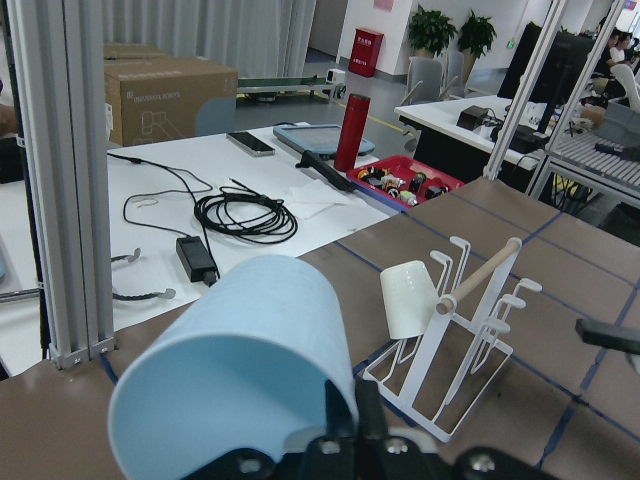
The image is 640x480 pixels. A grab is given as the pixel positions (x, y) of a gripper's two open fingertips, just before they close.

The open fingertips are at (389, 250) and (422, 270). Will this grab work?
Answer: No

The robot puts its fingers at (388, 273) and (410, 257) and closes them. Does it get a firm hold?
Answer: No

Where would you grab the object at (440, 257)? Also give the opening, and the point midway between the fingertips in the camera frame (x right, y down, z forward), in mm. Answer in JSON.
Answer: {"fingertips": [[417, 267], [454, 282]], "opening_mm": 54, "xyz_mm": [154, 45, 631]}

